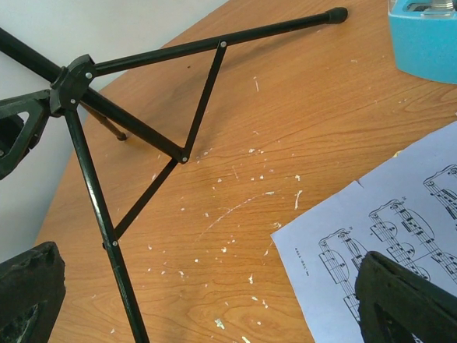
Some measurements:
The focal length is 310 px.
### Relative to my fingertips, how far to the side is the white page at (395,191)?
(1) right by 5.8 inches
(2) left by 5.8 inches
(1) right by 5.8 inches

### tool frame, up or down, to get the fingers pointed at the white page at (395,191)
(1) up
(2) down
(2) down

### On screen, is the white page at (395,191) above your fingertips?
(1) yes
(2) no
(1) yes

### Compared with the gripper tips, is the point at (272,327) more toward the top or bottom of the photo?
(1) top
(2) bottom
(2) bottom

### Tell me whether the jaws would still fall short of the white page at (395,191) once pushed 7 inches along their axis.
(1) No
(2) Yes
(1) No

